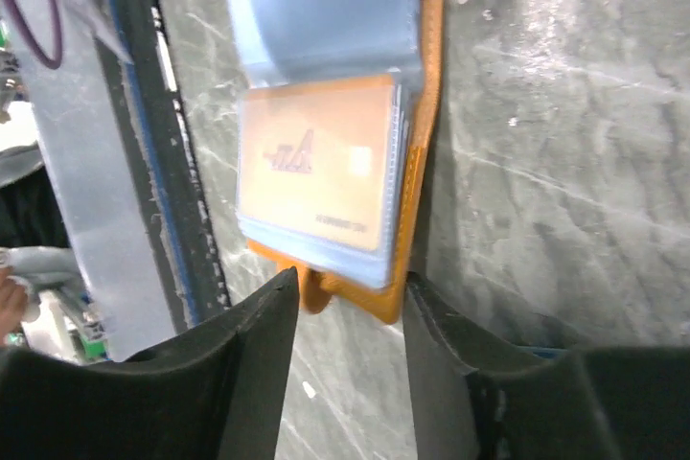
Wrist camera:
1. left or right to line up w/ the tan credit card at (315, 125)?
left
2. Along the approach axis only, how far from the fingertips to the tan credit card at (315, 125) (millimetres)? Number only.
40
